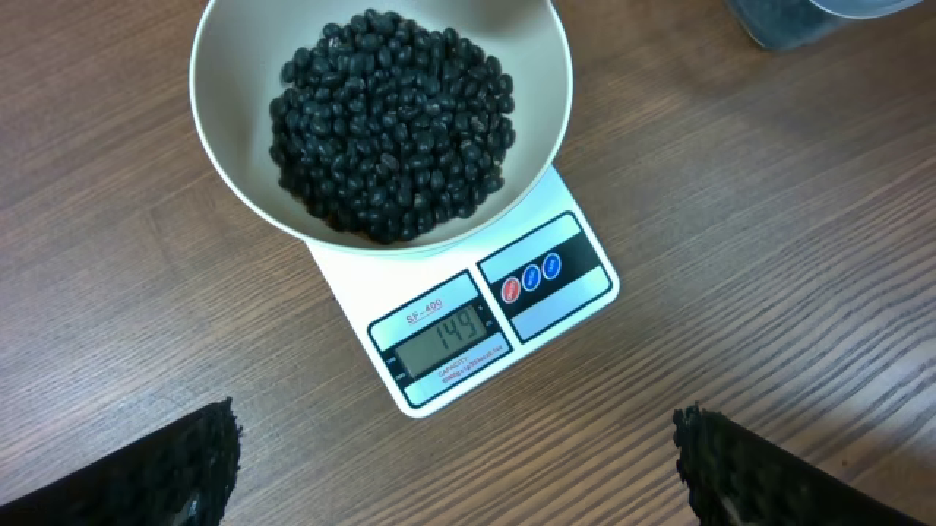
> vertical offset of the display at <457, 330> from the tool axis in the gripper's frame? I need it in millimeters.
The gripper should go 84 millimeters down.
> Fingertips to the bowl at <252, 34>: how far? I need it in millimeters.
Estimated at 227 millimeters.
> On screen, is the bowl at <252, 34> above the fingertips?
Yes.
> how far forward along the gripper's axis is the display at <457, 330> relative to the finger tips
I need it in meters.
0.160 meters more.
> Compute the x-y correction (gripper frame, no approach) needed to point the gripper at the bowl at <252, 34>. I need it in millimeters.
It's 106 millimeters left and 72 millimeters up in the gripper's frame.
